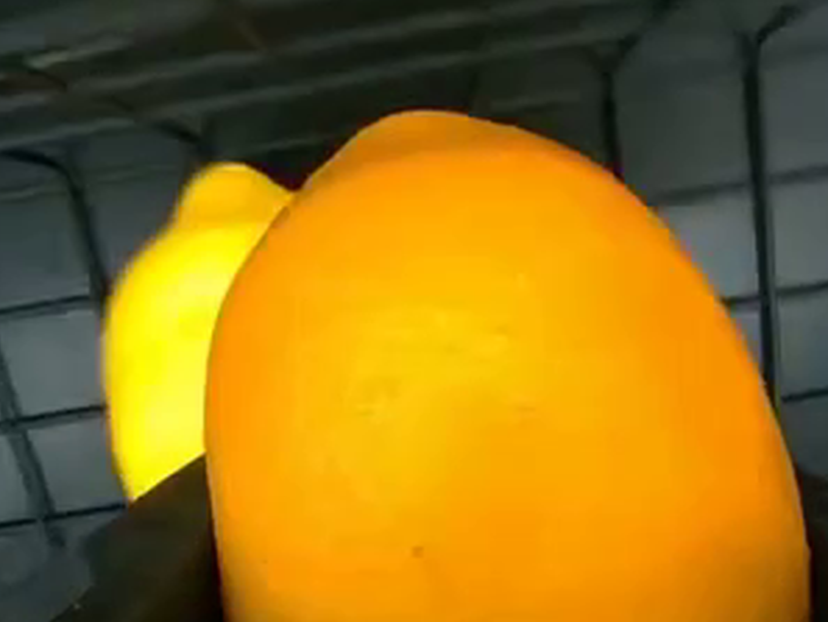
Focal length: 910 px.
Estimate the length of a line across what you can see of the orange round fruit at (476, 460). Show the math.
Real size ≈ 4.9 cm
Edges: (210, 460), (787, 460)
Size in the image = 787 − 210 = 577 px
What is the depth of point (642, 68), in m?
0.173
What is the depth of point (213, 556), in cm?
8.1
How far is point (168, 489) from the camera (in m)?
0.088
